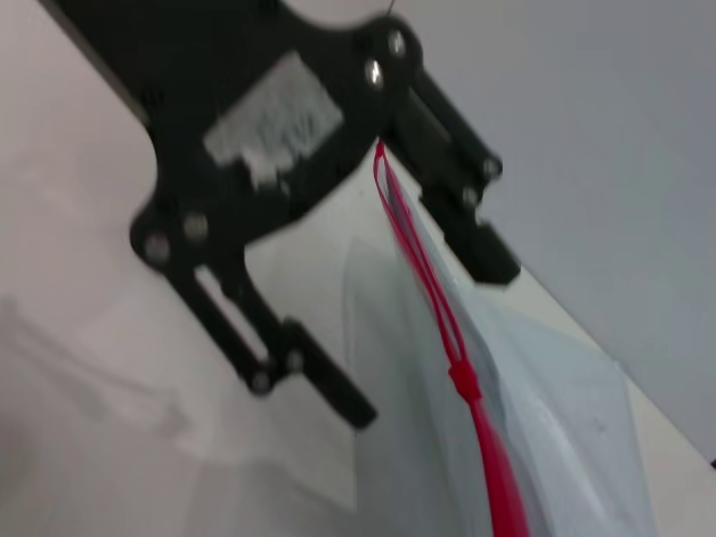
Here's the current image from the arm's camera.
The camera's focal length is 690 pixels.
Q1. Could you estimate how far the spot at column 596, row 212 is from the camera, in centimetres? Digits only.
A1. 42.7

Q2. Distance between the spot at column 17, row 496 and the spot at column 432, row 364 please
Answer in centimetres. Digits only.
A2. 20.2

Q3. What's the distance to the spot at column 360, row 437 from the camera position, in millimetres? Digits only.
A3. 315

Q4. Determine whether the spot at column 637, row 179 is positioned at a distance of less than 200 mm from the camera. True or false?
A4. false

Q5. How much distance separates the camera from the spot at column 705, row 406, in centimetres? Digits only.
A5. 39.9

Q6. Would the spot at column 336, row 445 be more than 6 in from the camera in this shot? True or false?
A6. true

